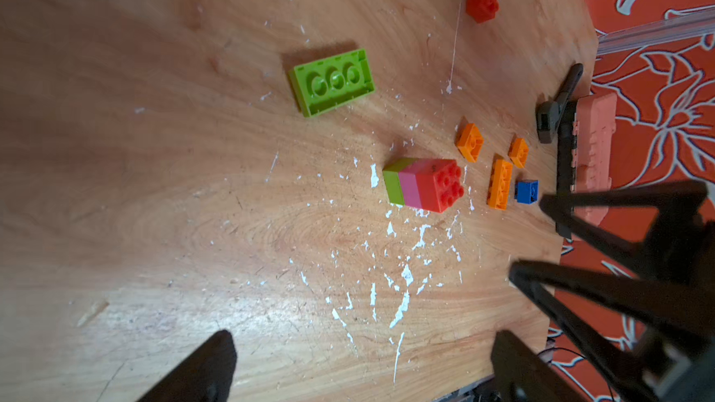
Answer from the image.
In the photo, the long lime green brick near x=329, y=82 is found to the left of the gripper.
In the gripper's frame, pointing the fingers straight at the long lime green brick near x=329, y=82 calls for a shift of 2 cm left and 6 cm up.
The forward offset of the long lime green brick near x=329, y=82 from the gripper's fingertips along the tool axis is 15 cm.
